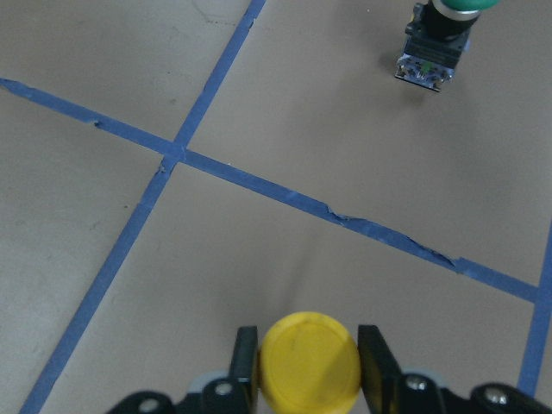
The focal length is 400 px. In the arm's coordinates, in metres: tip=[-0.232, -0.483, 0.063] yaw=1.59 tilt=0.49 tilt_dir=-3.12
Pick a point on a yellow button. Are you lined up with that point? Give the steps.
Yellow button: at (309, 354)
Where the gripper would land: (307, 351)
Error right in the picture ~ 0.000 m
Error up in the picture ~ -0.001 m
Picture right, in the arm's axes = (cos(yaw), sin(yaw)) = (cos(1.59), sin(1.59)) = (-0.019, 1.000)
Picture up, in the arm's axes = (-sin(yaw), cos(yaw)) = (-1.000, -0.019)
Move = error right * picture right + error up * picture up = 0.000 * (-0.019, 1.000) + (-0.001) * (-1.000, -0.019) = (0.001, 0.000) m
New position = tip + move = (-0.232, -0.483) + (0.001, 0.000) = (-0.231, -0.483) m
Distance to move = sqrt(0.001**2 + 0.000**2) = 0.001 m
Lined up (within 0.02 m)? 0.001 < 0.02, so yes
